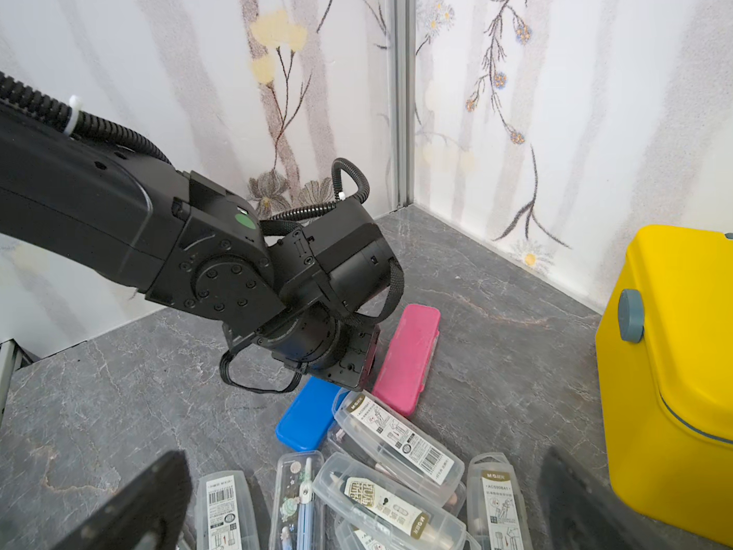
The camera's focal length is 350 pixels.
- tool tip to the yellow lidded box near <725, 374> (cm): 27.8
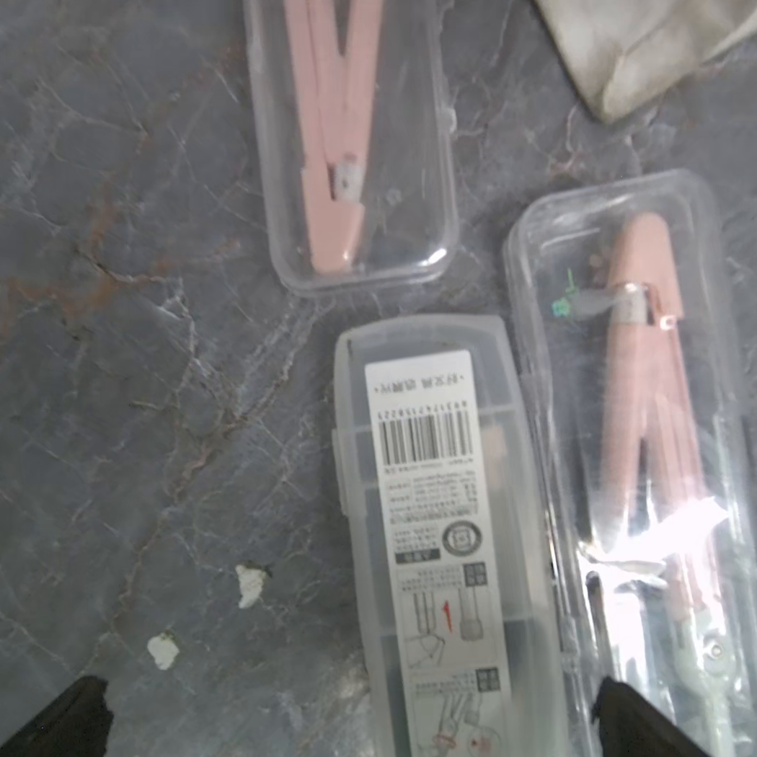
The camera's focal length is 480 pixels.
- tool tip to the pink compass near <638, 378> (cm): 9.5
